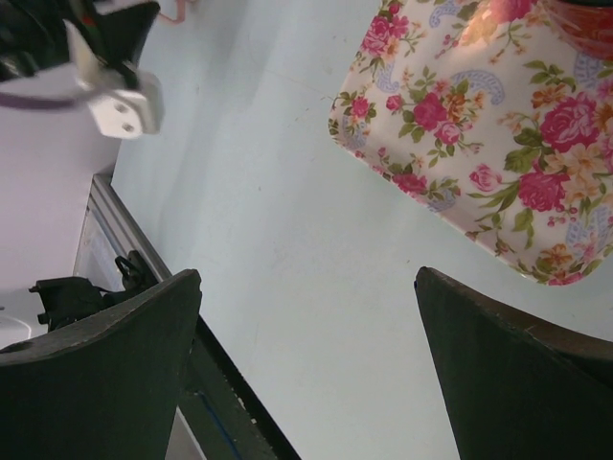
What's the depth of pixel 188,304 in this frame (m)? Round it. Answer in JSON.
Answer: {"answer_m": 0.13}
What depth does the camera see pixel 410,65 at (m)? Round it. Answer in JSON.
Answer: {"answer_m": 0.28}
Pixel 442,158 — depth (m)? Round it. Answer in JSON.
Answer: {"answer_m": 0.26}
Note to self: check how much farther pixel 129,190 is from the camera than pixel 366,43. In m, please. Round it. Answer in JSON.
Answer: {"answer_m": 0.32}
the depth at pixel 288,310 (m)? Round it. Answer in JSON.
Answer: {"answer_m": 0.37}
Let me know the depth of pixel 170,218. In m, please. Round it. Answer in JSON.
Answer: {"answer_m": 0.52}
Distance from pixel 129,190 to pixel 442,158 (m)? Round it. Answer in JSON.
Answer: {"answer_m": 0.51}
